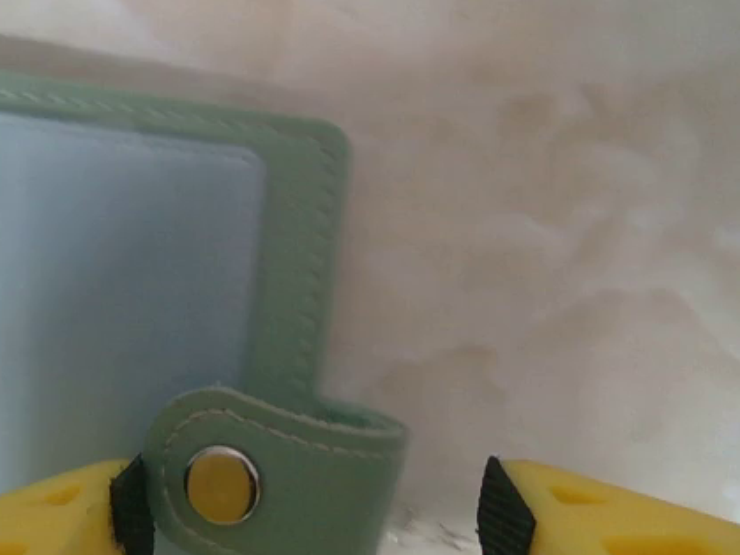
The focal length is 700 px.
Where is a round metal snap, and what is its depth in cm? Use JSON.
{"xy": [216, 483], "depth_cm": 9.1}
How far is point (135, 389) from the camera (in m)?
0.101
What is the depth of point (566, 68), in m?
0.107
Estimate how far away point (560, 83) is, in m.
0.107
